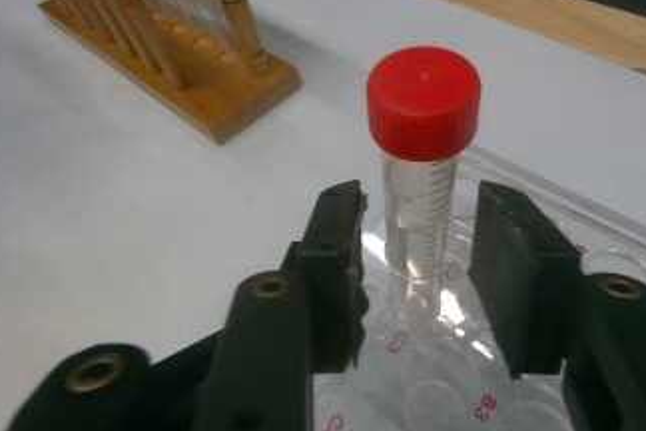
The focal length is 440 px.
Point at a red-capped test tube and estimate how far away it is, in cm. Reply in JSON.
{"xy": [425, 86], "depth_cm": 7.6}
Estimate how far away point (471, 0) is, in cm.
36.8
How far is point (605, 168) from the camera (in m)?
0.223
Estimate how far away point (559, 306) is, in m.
0.073
